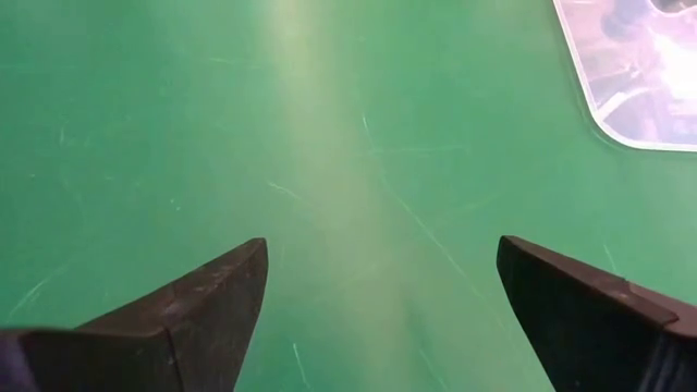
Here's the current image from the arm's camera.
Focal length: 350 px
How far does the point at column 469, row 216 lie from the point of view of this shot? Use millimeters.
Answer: approximately 176 millimeters
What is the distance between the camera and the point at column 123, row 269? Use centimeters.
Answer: approximately 15.4 centimeters
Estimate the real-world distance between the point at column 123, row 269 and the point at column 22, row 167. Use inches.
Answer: approximately 3.1 inches
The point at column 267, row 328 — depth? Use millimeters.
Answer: approximately 148 millimeters
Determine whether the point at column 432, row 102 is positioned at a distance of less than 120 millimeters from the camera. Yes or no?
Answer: no
